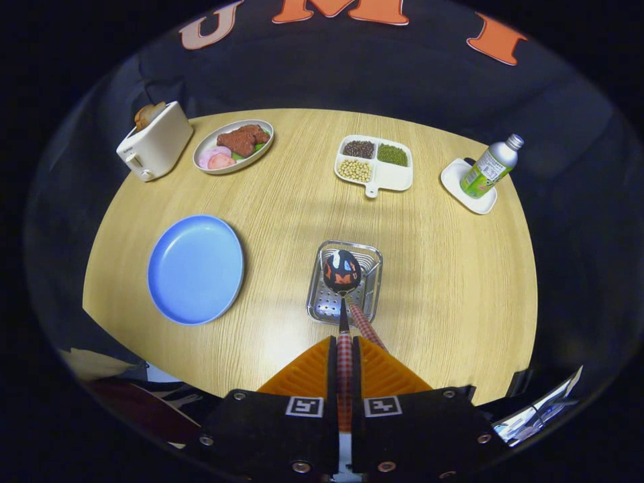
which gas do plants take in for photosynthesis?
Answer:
Carbon dioxide
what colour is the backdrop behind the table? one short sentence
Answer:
The backdrop is a very dark navy or black.
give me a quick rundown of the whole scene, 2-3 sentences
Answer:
A light wood tabletop is set with a toaster, a dish of food, an empty plate, a divided dish of small items and a bottle on a small tray. A metal basket with a dark egg-shaped object in it sits near the middle, just ahead of a gripper with orange fingers. Behind the table is a dark backdrop with large letters on it.
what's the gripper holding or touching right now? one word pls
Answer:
Unclear
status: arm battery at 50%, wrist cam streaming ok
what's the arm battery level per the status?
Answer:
The arm battery is at 50%.
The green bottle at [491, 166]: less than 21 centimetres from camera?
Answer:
No
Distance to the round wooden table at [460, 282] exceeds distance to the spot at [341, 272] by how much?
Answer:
12.0 centimetres
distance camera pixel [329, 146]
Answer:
45.5 centimetres
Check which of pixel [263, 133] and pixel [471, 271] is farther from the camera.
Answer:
Pixel [263, 133]
